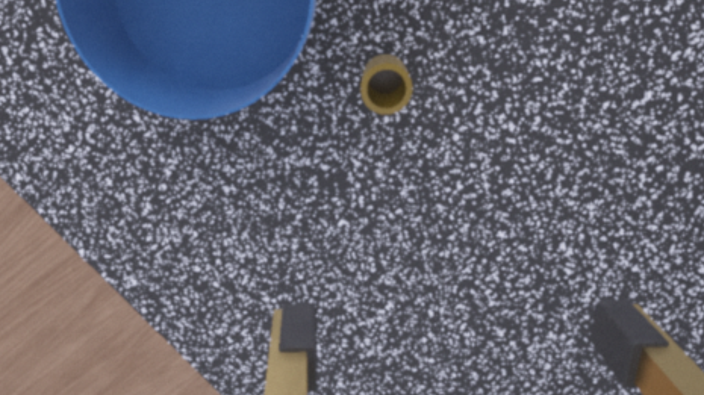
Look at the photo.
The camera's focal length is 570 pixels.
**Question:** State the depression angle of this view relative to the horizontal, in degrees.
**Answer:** 70

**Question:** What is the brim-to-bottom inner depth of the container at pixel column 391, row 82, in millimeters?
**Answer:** 59

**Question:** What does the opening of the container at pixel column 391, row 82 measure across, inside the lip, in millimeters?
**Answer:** 28

